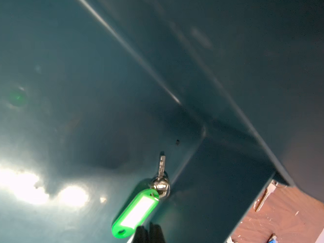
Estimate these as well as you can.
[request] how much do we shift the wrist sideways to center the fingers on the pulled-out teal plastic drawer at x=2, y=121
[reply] left: 7.7 cm
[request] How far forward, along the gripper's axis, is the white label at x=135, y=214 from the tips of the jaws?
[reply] 4.1 cm
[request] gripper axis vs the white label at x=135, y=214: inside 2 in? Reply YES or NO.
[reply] YES
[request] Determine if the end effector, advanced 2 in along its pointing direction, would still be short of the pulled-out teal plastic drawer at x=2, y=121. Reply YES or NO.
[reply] NO
